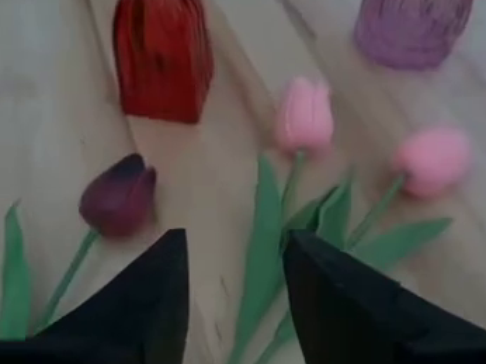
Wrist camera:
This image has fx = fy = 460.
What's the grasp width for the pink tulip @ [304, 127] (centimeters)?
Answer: 3.1
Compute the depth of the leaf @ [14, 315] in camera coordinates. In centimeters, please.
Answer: 22.5
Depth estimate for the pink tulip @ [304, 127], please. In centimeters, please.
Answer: 26.2
